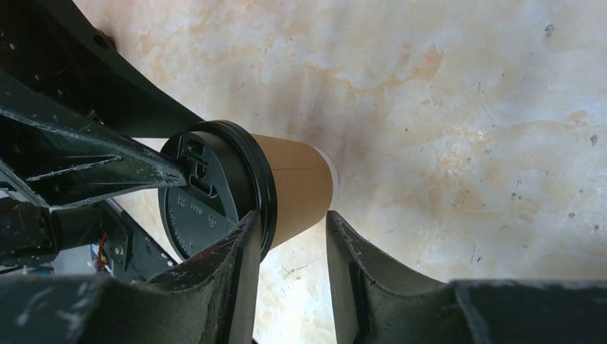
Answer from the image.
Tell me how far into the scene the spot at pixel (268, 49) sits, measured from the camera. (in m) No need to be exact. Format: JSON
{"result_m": 0.26}

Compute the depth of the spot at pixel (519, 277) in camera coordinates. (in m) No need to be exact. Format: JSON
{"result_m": 0.17}

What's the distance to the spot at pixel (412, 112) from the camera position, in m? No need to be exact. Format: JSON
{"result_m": 0.19}

